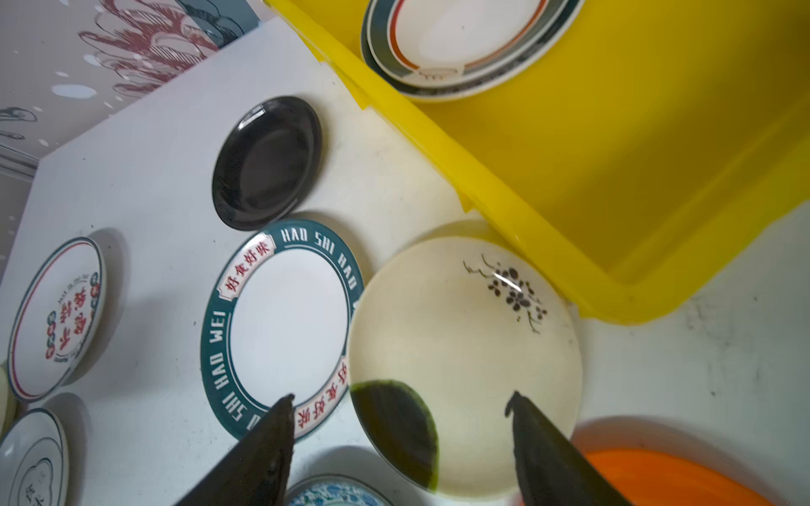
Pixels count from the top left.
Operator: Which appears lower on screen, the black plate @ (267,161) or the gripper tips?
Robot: the gripper tips
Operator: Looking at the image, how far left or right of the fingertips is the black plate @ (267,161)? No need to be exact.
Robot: left 15 cm
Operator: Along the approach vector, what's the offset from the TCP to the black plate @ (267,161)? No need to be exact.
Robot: 27 cm
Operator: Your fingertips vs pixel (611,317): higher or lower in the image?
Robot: lower
